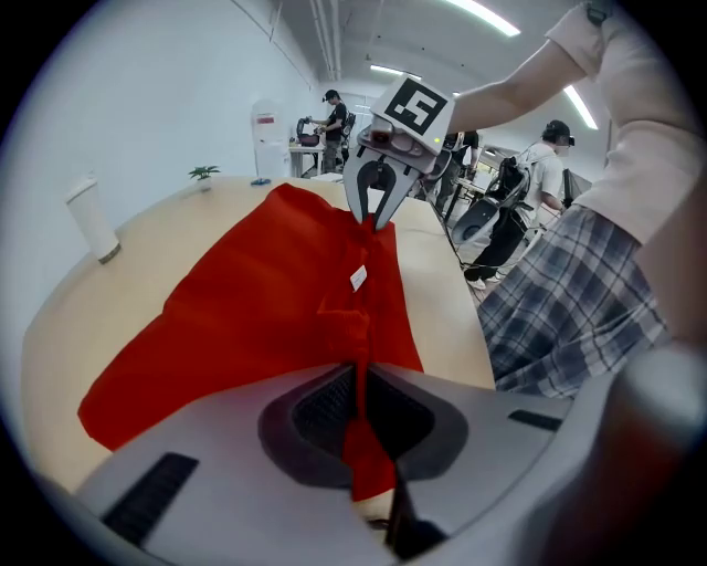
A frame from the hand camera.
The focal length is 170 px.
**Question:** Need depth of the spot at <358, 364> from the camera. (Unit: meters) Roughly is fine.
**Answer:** 0.10 meters

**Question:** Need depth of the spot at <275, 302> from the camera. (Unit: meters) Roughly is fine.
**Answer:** 0.14 meters

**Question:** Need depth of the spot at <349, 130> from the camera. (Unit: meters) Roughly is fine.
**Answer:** 2.17 meters

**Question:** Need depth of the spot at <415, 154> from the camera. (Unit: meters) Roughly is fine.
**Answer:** 0.16 meters

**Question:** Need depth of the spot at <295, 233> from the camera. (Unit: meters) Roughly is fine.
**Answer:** 0.20 meters

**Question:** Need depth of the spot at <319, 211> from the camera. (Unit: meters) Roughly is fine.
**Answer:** 0.24 meters

